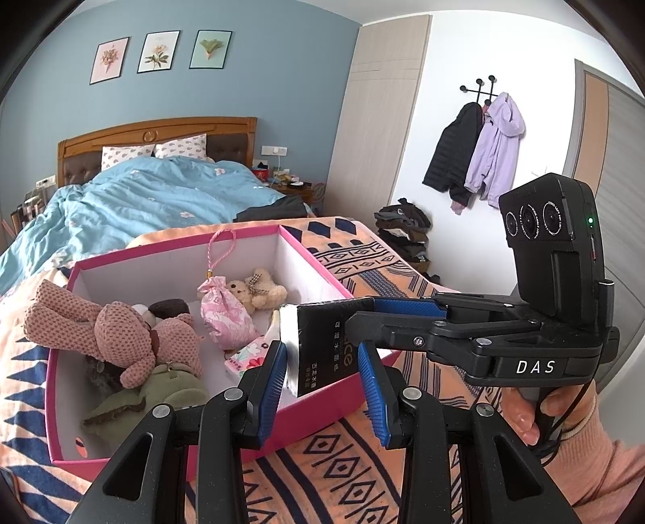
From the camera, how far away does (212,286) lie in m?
0.279

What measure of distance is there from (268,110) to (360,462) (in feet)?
7.666

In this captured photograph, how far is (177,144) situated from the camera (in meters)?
1.365

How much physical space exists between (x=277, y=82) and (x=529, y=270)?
234.0cm

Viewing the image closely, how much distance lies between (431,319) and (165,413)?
0.121 metres

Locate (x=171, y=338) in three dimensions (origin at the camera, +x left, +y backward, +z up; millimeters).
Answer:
(147, -204, -52)

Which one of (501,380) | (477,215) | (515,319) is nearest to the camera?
(501,380)

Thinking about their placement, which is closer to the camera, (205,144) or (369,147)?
(205,144)

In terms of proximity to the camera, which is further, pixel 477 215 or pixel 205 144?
pixel 205 144

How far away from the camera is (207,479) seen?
0.139 feet

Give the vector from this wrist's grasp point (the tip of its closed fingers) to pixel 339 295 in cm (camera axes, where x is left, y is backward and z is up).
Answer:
(-1.5, -13.0, 2.4)

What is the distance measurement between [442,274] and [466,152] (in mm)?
853

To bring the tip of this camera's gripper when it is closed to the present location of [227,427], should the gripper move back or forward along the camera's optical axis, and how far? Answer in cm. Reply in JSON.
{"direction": "back", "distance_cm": 7.0}

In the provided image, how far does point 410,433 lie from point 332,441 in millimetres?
196

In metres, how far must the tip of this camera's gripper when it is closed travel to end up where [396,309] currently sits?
0.060

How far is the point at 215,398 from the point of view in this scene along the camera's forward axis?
73mm

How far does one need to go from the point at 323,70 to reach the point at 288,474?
8.678 ft

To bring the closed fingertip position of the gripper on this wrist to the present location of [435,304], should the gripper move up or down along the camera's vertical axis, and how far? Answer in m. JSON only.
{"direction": "up", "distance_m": 0.022}

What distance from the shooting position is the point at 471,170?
112.9 cm

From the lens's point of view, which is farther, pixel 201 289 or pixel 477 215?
pixel 477 215

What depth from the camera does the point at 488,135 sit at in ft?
3.283

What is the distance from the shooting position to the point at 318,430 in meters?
0.229

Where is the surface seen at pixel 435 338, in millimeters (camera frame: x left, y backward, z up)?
(-50, -104, -24)

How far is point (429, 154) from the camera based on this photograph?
1.488 meters

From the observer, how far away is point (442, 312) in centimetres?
15.4

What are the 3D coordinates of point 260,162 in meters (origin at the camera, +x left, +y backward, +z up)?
(0.579, -2.002, 1.107)

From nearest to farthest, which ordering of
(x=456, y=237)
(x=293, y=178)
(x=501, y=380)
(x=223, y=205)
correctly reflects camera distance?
(x=501, y=380)
(x=223, y=205)
(x=456, y=237)
(x=293, y=178)
